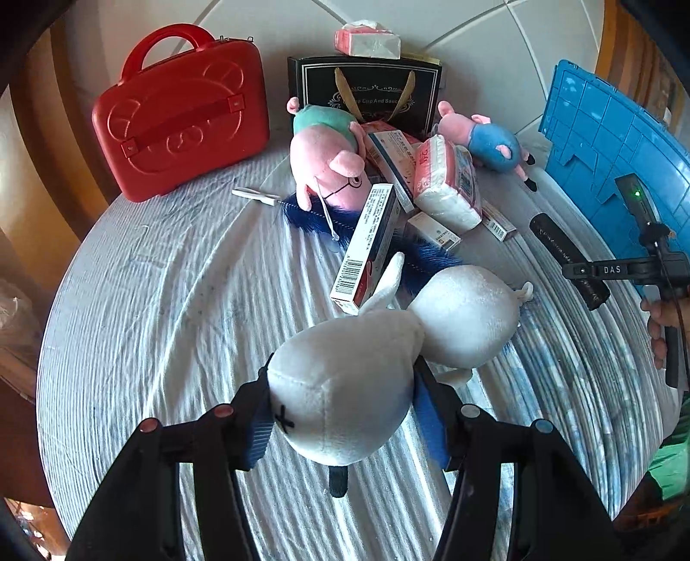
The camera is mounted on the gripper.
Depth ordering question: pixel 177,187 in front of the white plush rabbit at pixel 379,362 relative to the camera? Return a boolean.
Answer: false
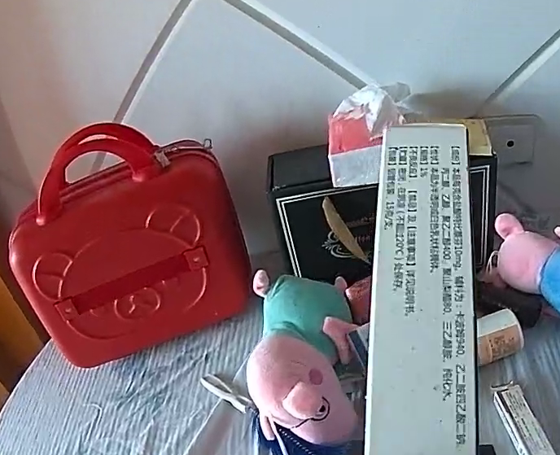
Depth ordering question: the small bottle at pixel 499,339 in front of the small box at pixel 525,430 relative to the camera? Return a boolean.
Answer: false
